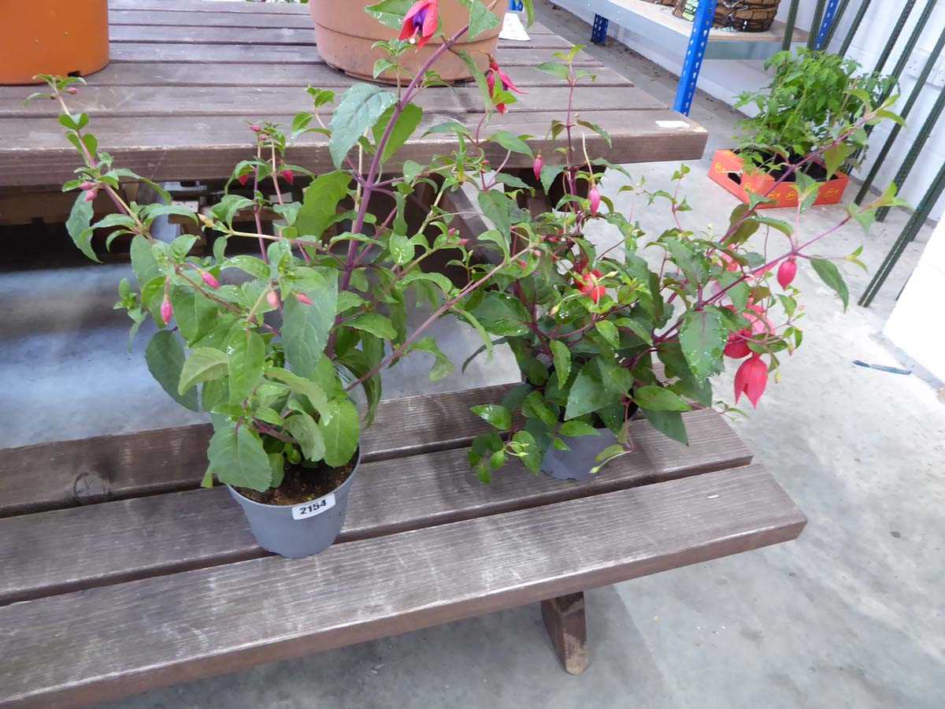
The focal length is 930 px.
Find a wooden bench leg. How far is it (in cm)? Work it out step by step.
Position in the image: (567, 629)
Opposite edges: (561, 595), (576, 674)
Span in the image = √((576 - 561)² + (674 - 595)²) = 80 px
Physical span ≈ 11.3 cm
Depth = focal length × physical span / span in the image = 930 × 11.3 / 80 = 131.4 cm
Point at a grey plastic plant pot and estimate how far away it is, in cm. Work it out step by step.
Position in the image: (298, 521)
Opposite edges: (252, 532), (346, 509)
Span in the image = √((346 - 252)² + (532 - 509)²) = 97 px
Physical span ≈ 10.0 cm
Depth = focal length × physical span / span in the image = 930 × 10.0 / 97 = 95.9 cm
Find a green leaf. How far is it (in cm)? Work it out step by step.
Position in the image: (309, 324)
Opposite edges: (294, 372), (327, 269)
Span in the image = √((327 - 294)² + (372 - 269)²) = 108 px
Physical span ≈ 9.1 cm
Depth = focal length × physical span / span in the image = 930 × 9.1 / 108 = 78.4 cm
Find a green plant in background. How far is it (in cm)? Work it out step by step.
Position in the image: (809, 109)
Opposite edges: (739, 142), (890, 77)
Span in the image = √((890 - 739)² + (142 - 77)²) = 164 px
Physical span ≈ 45.5 cm
Depth = focal length × physical span / span in the image = 930 × 45.5 / 164 = 258.0 cm
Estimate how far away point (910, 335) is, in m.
2.039
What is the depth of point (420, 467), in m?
1.117
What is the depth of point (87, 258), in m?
2.077
